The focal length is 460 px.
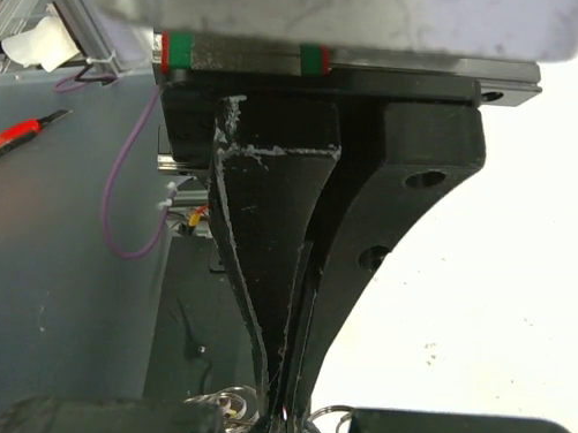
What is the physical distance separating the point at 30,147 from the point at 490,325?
62.6 cm

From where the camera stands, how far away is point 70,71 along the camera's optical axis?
0.71m

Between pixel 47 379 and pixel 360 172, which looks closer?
pixel 360 172

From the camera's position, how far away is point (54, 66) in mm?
717

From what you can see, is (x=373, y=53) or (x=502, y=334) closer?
(x=373, y=53)

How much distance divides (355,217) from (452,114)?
0.03 metres

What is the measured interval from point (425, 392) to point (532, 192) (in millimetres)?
253

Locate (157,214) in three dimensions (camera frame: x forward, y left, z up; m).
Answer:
(0.551, 0.160, 0.002)

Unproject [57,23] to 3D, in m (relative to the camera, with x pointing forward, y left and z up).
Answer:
(0.764, 0.403, 0.336)

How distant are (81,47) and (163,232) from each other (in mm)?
381

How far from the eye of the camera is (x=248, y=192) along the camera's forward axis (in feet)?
0.26

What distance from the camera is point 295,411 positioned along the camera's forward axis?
139 millimetres

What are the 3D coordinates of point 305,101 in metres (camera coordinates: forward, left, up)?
(0.074, -0.003, 0.019)

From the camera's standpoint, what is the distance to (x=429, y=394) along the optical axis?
1.386 feet

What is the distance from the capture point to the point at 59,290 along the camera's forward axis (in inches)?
20.05

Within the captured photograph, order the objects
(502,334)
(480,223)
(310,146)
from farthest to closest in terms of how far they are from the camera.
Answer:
(480,223) > (502,334) > (310,146)

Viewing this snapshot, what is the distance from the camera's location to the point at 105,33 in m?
0.65

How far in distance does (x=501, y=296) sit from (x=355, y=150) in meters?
0.43

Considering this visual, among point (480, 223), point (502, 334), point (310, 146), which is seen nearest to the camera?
point (310, 146)

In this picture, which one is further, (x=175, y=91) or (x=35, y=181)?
(x=35, y=181)

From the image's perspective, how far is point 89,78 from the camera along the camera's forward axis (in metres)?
0.68

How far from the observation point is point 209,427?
3.8 cm

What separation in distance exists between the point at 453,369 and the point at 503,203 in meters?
0.19
